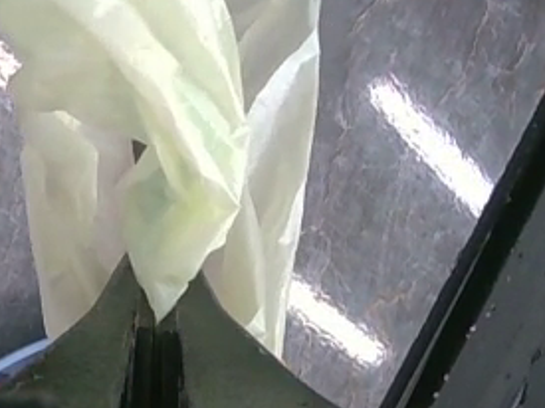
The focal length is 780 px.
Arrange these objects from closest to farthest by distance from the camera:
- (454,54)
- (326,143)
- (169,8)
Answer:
(169,8), (326,143), (454,54)

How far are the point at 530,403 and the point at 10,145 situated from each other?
1.213ft

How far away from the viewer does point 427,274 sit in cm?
44.2

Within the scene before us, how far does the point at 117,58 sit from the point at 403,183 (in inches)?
12.55

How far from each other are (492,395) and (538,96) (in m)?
0.180

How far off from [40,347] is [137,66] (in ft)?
0.694

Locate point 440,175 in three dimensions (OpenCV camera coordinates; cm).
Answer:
(9.0, -1.6, 43.8)

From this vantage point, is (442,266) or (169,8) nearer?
(169,8)

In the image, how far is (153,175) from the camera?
11.9 centimetres

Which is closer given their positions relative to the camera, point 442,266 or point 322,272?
point 322,272

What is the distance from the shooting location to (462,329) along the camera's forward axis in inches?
18.46

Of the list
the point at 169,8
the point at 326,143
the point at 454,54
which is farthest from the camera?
the point at 454,54

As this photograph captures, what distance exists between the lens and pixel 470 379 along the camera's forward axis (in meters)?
0.474

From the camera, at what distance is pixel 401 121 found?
1.358ft

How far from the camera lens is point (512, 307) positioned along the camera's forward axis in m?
0.489

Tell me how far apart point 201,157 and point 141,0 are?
1.04 inches

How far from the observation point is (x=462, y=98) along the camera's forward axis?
1.445 ft

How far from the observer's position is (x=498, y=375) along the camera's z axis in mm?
488

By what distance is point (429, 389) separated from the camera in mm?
457

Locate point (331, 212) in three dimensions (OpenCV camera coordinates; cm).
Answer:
(2.8, 0.4, 39.2)

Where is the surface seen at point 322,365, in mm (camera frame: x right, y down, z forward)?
(24, 81, 402)
